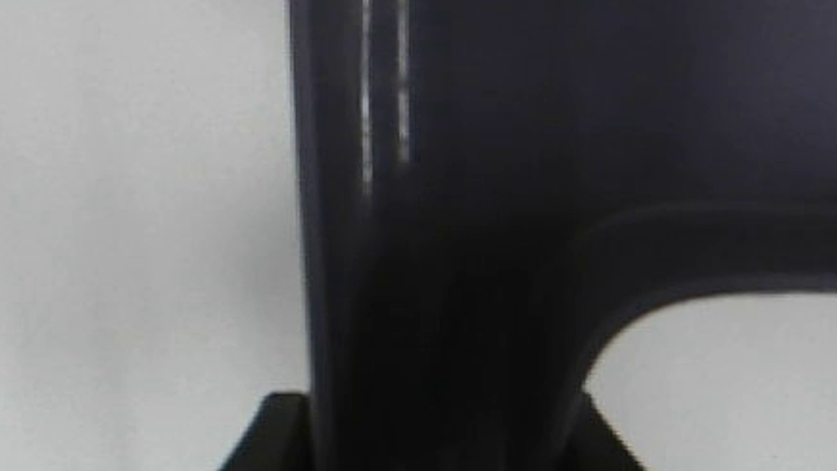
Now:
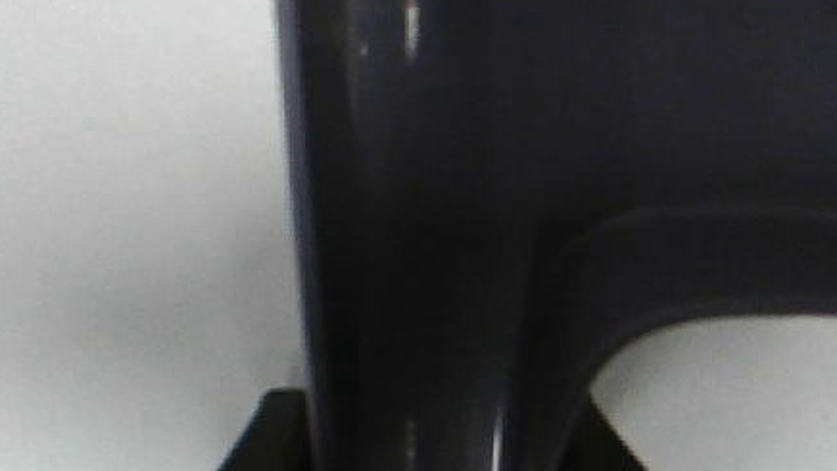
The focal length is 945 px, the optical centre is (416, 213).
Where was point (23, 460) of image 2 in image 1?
out of view
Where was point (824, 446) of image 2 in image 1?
out of view
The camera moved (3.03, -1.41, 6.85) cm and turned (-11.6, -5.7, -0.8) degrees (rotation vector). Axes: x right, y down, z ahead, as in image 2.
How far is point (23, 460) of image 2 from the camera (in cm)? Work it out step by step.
Same point in image 1: out of view, so can't triangulate
Depth by eye ~ 14.0 cm
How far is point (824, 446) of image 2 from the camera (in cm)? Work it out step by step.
Same point in image 1: out of view, so can't triangulate
Depth by eye ~ 13.5 cm
